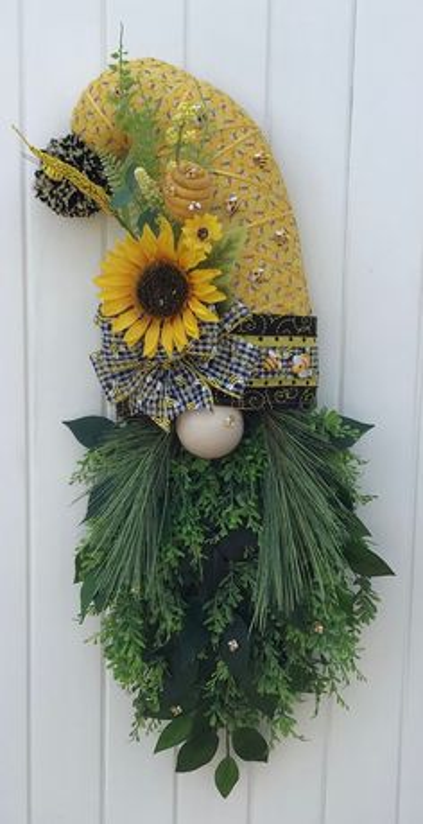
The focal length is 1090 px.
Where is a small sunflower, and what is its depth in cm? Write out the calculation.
Pixel: (158, 289)
Edges: (129, 236), (180, 350)
Apparent span = √((180 − 129)² + (350 − 236)²) = 125 px
Physical span ≈ 13.0 cm
Depth = focal length × physical span ÷ apparent span = 1090 × 13.0 ÷ 125 = 113.4 cm
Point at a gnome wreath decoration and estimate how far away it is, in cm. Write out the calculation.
Pixel: (207, 424)
Edges: (158, 63), (233, 785)
Apparent span = √((233 − 158)² + (785 − 63)²) = 726 px
Physical span ≈ 79.1 cm
Depth = focal length × physical span ÷ apparent span = 1090 × 79.1 ÷ 726 = 118.8 cm
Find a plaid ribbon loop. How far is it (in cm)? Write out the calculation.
Pixel: (178, 372)
Edges: (101, 383), (260, 356)
Apparent span = √((260 − 101)² + (383 − 356)²) = 161 px
Physical span ≈ 17.4 cm
Depth = focal length × physical span ÷ apparent span = 1090 × 17.4 ÷ 161 = 117.8 cm
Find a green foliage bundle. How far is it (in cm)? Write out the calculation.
Pixel: (226, 577)
Edges: (226, 792), (248, 419)
Apparent span = √((248 − 226)² + (792 − 419)²) = 374 px
Physical span ≈ 41.3 cm
Depth = focal length × physical span ÷ apparent span = 1090 × 41.3 ÷ 374 = 120.4 cm
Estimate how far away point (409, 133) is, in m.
1.30
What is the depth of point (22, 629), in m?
1.34
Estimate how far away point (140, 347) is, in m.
1.17
